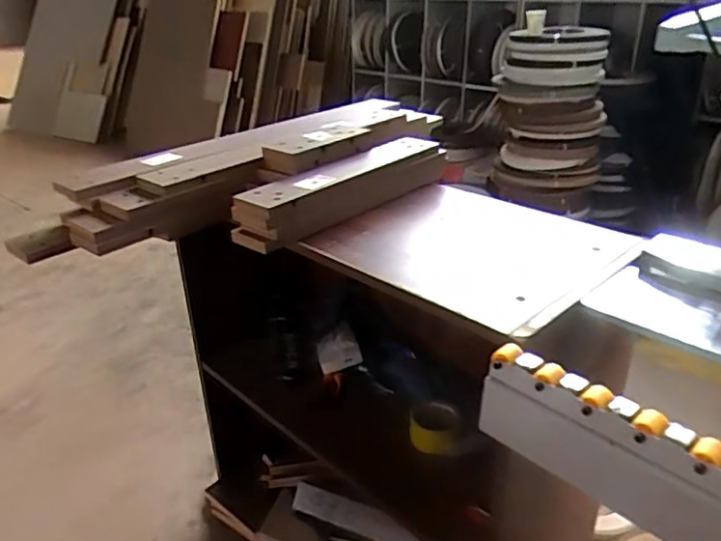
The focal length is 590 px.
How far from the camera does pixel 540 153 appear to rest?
2.692m

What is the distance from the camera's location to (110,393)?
2.006 meters

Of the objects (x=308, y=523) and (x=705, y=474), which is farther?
(x=308, y=523)

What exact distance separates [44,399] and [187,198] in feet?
4.800

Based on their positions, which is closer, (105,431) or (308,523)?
(308,523)

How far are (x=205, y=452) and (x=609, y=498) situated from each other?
4.830ft

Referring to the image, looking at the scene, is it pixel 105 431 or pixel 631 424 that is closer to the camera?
pixel 631 424

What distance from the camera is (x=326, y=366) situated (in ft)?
4.096

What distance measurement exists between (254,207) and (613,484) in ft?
1.860

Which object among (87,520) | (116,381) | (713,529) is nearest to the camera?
(713,529)

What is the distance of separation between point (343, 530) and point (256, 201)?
84.2 centimetres

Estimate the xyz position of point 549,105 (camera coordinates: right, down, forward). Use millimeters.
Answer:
(869, -757, 2722)

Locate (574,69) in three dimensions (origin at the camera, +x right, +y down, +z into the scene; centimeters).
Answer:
(94.4, -88.6, 260.9)

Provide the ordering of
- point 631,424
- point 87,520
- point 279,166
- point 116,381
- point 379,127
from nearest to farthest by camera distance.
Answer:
1. point 631,424
2. point 279,166
3. point 379,127
4. point 87,520
5. point 116,381

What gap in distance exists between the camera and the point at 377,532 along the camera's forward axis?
1.284m

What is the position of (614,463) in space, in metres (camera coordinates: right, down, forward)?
(0.228, 0.173, 0.533)

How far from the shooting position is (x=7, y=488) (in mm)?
1685

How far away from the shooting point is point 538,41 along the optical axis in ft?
8.685

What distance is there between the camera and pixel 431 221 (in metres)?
0.956

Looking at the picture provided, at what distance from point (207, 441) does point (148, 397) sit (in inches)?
12.88

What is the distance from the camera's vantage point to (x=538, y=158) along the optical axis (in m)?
2.722

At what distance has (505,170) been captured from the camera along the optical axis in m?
2.794

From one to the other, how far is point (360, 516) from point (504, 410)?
2.643 feet
